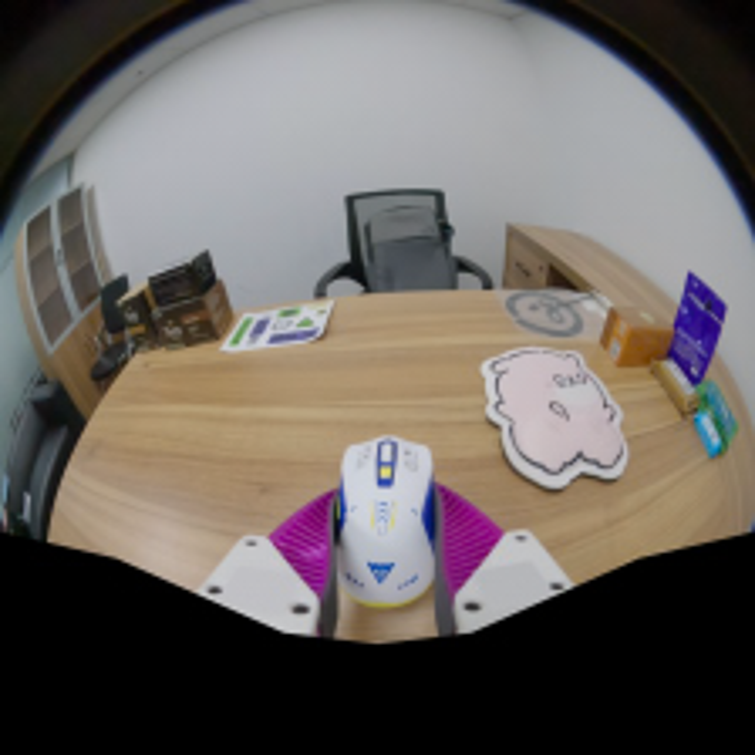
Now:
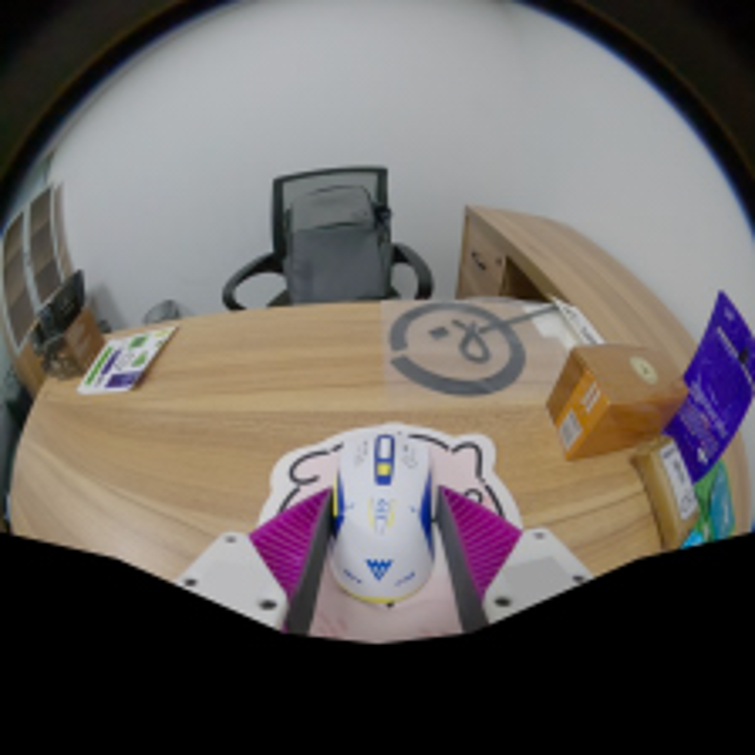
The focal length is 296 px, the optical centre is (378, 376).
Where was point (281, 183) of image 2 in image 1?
[352, 200]
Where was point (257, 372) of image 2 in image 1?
[434, 326]
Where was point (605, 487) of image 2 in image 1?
[639, 379]
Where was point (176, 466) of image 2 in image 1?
[402, 378]
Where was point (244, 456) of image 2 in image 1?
[455, 366]
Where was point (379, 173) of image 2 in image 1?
[437, 195]
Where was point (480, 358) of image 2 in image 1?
[559, 321]
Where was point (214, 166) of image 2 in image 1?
[273, 181]
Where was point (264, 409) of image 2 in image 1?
[453, 343]
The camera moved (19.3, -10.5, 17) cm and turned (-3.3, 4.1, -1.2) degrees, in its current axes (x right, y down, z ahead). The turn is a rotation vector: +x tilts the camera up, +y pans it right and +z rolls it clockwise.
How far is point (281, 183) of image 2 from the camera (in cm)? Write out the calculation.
Match in image 1: (352, 200)
Lens distortion: too large to triangulate
Depth ≈ 88.3 cm
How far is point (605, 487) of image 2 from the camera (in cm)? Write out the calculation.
Match in image 1: (639, 379)
Lens distortion: too large to triangulate
Depth ≈ 18.8 cm
